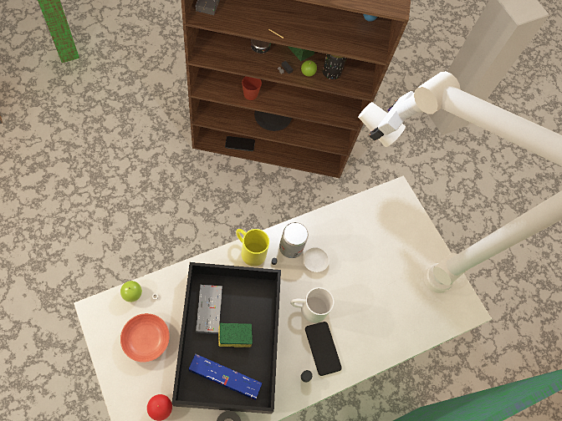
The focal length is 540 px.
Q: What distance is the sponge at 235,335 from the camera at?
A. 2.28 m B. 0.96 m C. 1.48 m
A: C
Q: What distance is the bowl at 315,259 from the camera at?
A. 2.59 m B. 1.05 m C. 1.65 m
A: C
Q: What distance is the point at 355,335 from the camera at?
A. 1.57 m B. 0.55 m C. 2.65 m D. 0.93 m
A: A
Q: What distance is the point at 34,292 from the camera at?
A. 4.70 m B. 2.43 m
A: B
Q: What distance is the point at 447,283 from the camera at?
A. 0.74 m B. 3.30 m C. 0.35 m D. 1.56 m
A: D
